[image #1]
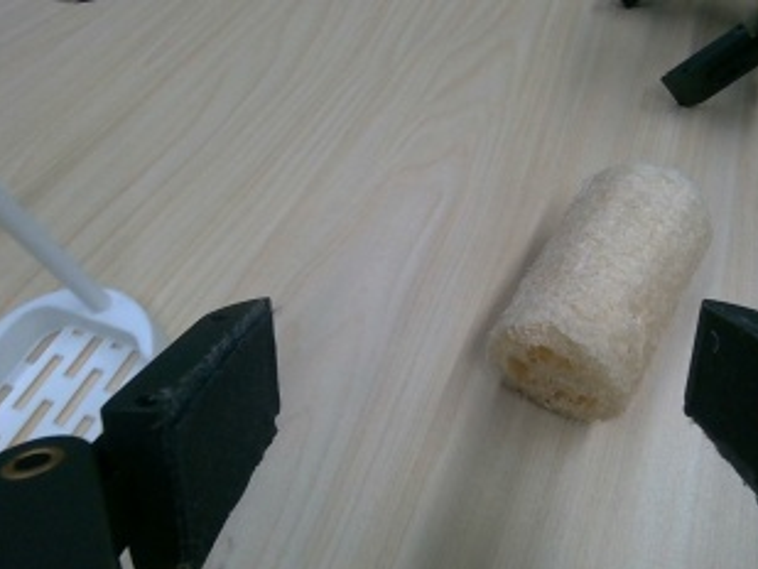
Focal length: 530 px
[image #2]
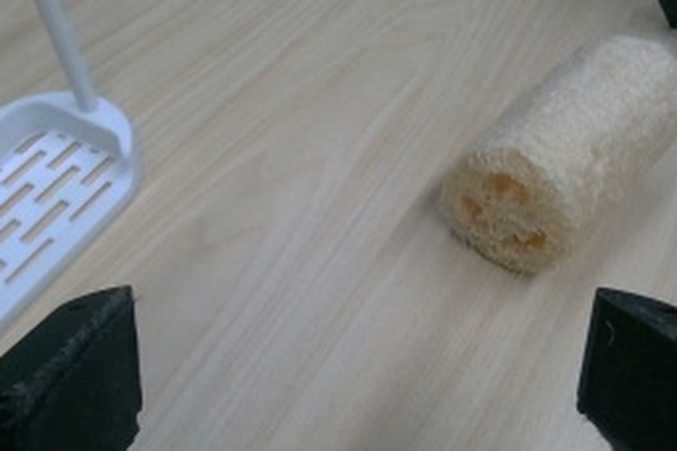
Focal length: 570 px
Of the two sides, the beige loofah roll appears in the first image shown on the right.
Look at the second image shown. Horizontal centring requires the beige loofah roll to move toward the left.
